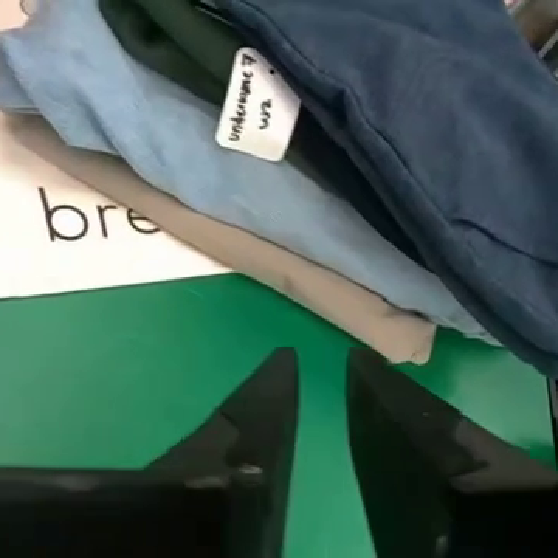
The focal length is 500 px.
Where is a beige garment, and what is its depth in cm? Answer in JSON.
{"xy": [389, 327], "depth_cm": 29.7}
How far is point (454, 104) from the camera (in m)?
0.25
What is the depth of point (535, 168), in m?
0.26
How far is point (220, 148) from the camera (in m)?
0.26
